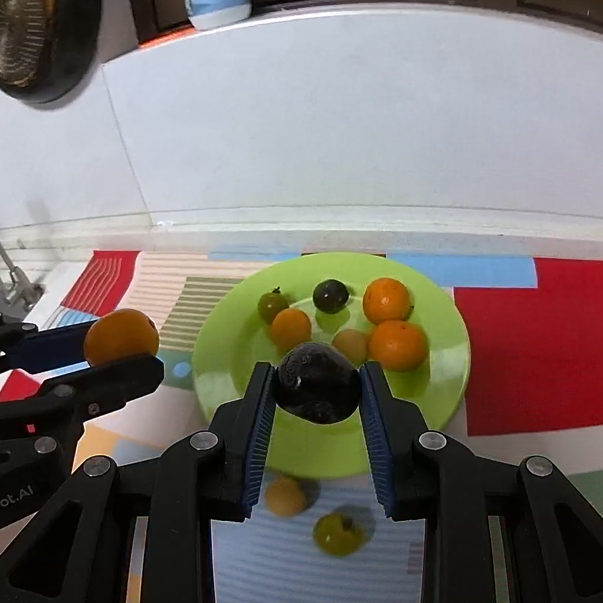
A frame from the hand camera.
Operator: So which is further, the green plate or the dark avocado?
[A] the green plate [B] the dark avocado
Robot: [A] the green plate
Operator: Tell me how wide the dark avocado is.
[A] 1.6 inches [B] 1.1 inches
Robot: [B] 1.1 inches
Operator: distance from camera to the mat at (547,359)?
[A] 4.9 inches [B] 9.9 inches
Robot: [B] 9.9 inches
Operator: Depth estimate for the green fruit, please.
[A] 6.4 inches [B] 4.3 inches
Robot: [A] 6.4 inches
